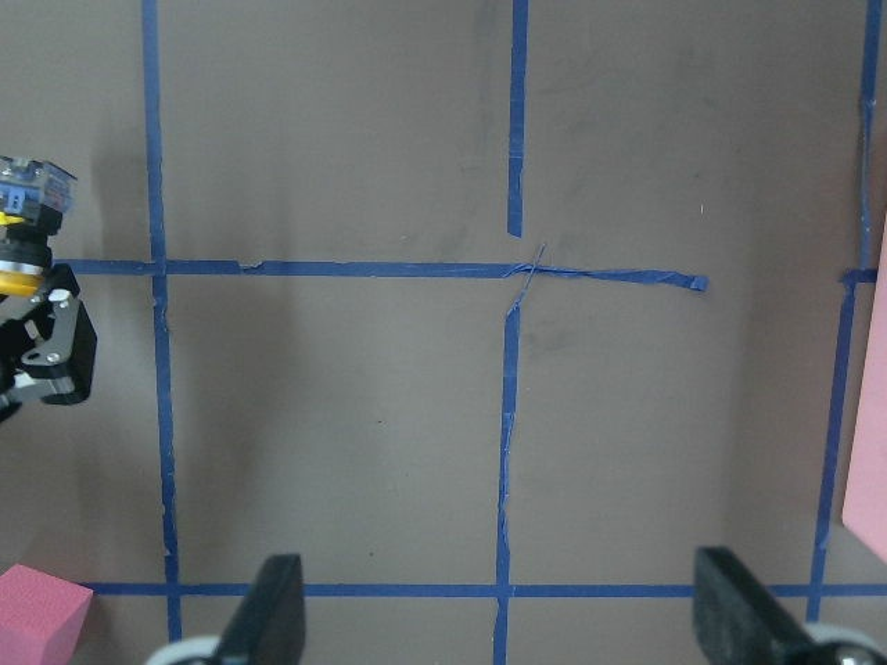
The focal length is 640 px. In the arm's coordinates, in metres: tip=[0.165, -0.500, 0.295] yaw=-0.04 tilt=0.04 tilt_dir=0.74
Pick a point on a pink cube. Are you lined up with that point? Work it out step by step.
Pink cube: at (45, 608)
Spot straight below the gripper: (456, 383)
Gap right in the picture ≈ -0.284 m
Gap up in the picture ≈ -0.145 m
Picture right, in the arm's axes = (cos(yaw), sin(yaw)) = (cos(-0.04), sin(-0.04)) = (0.999, -0.040)
Picture up, in the arm's axes = (-sin(yaw), cos(yaw)) = (0.040, 0.999)
Move = gap right * picture right + gap up * picture up = -0.284 * (0.999, -0.040) + (-0.145) * (0.040, 0.999) = (-0.290, -0.133) m
New position = tip + move = (0.165, -0.500) + (-0.290, -0.133) = (-0.125, -0.633) m
Distance to move = sqrt((-0.290)^2 + (-0.133)^2) = 0.319 m
Lined up (within 0.02 m)? 0.319 >= 0.02, so no
